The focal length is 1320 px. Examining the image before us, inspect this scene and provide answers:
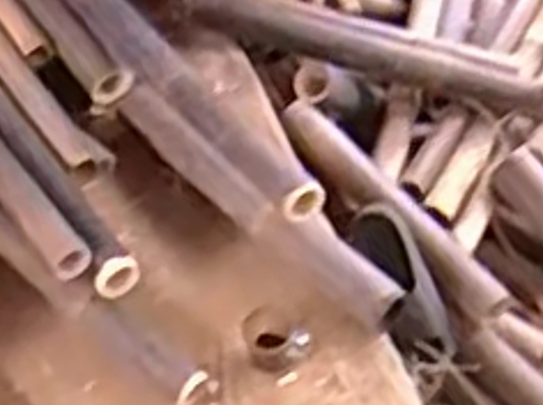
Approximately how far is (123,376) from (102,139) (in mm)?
444

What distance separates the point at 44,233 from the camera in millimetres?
1904

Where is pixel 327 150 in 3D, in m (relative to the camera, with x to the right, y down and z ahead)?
(0.094, -0.086, 2.204)

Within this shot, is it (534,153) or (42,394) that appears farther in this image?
(534,153)

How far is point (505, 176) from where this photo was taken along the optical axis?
2.263m

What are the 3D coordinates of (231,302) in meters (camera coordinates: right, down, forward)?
(-0.059, 0.146, 1.925)

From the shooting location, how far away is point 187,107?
6.503ft

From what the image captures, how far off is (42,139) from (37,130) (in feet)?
0.100

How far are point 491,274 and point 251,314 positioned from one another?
0.482 m

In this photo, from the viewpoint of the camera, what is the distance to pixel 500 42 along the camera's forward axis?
245.2 centimetres

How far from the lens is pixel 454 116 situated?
2.358 metres

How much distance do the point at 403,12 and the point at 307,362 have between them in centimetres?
93.5

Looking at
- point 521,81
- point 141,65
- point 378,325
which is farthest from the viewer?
point 521,81

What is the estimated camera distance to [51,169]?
6.438 feet

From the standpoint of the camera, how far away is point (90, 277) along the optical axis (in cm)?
184.8

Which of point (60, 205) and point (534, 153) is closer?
point (60, 205)

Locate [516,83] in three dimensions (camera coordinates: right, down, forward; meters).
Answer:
(0.431, -0.209, 2.322)

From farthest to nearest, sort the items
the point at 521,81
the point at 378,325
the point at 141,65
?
the point at 521,81 > the point at 141,65 > the point at 378,325

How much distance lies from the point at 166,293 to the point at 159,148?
299mm

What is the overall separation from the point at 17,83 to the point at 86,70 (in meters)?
0.111

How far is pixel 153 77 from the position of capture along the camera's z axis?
2103mm

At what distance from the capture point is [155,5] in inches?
92.24
